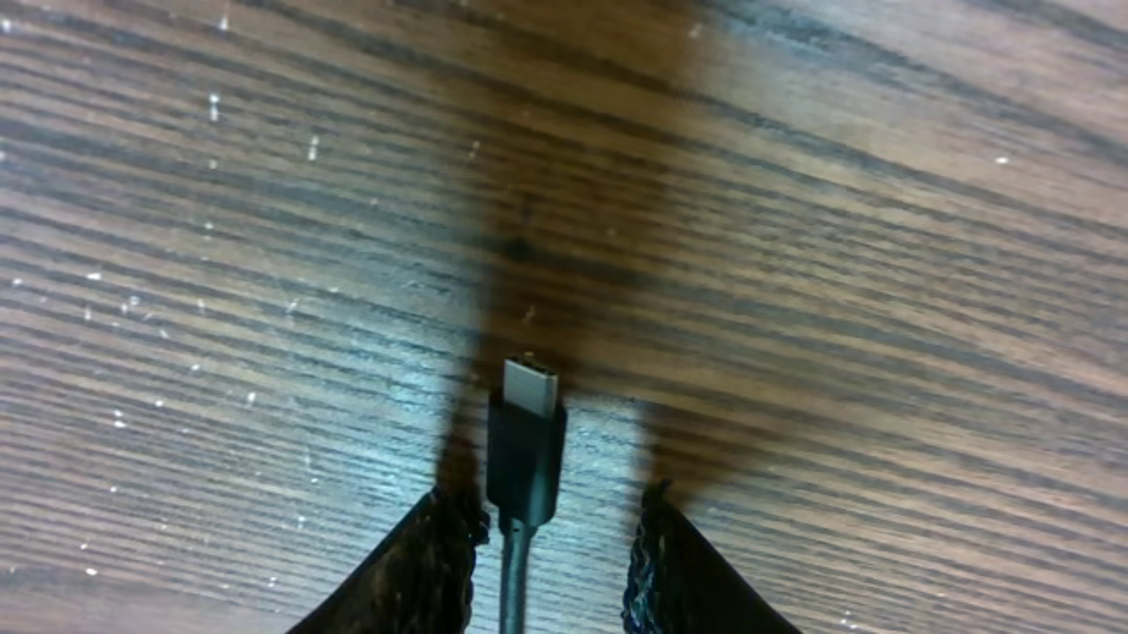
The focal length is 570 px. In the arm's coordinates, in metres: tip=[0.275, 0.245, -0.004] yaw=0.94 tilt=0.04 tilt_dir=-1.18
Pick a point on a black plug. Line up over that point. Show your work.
Black plug: at (526, 412)
Going straight down, the gripper lands at: (558, 517)
Gap right in the picture ≈ -0.005 m
Gap up in the picture ≈ 0.021 m
Picture right, in the arm's axes = (cos(yaw), sin(yaw)) = (cos(0.94), sin(0.94)) = (0.590, 0.808)
Picture up, in the arm's axes = (-sin(yaw), cos(yaw)) = (-0.808, 0.590)
Move = gap right × picture right + gap up × picture up = -0.005 × (0.590, 0.808) + 0.021 × (-0.808, 0.590) = (-0.020, 0.008) m
Target = tip + move = (0.275, 0.245) + (-0.020, 0.008) = (0.255, 0.253) m
Distance to move = √((-0.020)² + 0.008²) = 0.022 m
Lined up already (within 0.02 m)? 0.022 ≥ 0.02, so no
